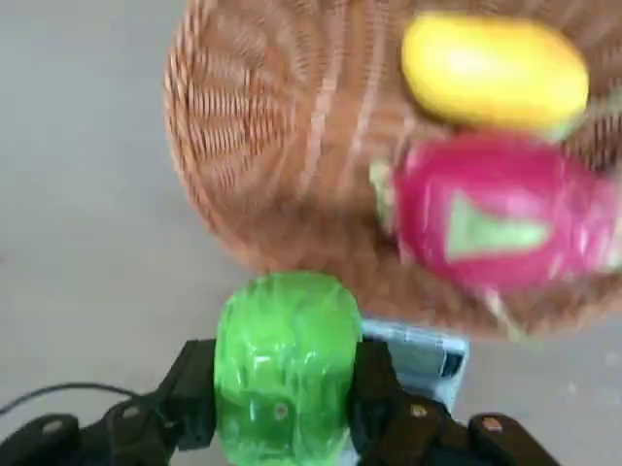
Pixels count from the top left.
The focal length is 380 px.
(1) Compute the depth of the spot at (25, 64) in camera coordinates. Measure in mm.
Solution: 293 millimeters
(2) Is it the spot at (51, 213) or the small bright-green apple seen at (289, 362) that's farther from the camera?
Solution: the spot at (51, 213)
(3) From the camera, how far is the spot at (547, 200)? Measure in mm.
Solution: 181 millimeters
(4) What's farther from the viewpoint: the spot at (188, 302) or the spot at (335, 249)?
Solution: the spot at (188, 302)
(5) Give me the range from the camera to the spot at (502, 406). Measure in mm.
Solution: 335 millimeters
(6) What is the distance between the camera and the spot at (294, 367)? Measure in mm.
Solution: 111 millimeters
